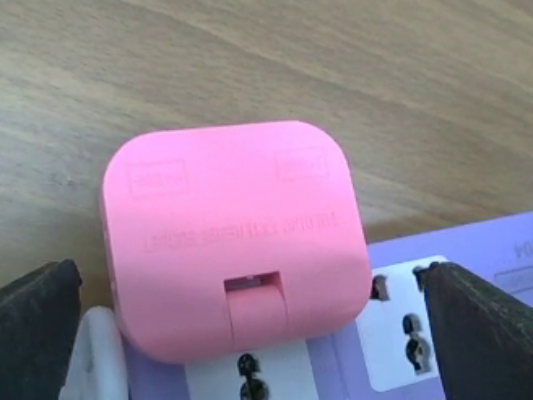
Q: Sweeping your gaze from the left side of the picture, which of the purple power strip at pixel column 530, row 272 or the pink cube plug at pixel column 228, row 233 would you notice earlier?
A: The pink cube plug.
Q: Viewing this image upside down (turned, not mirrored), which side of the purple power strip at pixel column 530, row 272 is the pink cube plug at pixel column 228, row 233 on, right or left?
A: Right.
